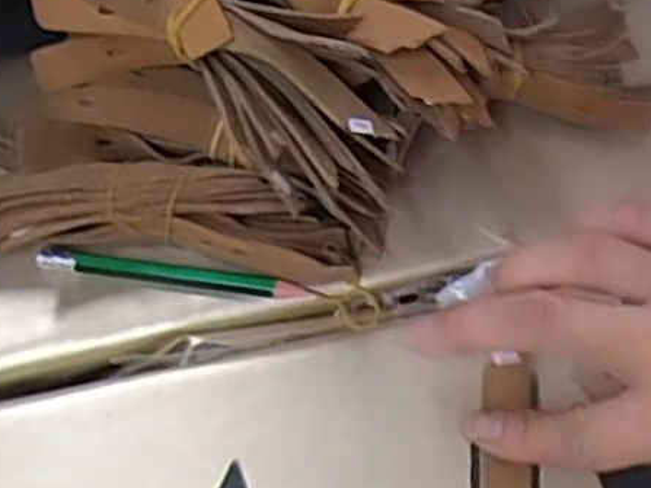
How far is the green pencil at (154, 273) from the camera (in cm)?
34.1
